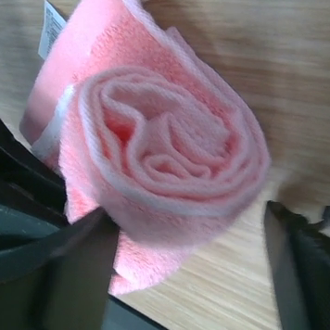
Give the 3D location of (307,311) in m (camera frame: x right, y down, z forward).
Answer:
(0.036, 0.037, 0.089)

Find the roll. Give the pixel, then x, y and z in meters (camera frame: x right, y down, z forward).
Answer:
(169, 153), at (0.002, -0.004, 0.121)

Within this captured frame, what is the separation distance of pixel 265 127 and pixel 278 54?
28 millimetres

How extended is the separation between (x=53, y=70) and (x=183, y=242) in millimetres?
99

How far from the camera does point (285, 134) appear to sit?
12.8cm

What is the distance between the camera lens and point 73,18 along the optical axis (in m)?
0.15

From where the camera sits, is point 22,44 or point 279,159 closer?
point 279,159

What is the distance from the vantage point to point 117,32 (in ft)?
0.45

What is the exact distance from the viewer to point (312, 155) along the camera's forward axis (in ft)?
0.41

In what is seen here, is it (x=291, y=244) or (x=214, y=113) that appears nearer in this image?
(x=291, y=244)

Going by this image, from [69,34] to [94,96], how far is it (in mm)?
47

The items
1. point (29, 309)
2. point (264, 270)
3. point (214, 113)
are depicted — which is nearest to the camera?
point (29, 309)

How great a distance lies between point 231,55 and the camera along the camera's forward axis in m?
0.13

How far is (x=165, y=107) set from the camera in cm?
12.5

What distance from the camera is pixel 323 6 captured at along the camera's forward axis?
100 millimetres

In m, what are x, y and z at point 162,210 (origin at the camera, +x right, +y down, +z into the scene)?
(-0.001, 0.014, 0.114)

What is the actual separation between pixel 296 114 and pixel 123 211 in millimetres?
67

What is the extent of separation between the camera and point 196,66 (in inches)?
5.10
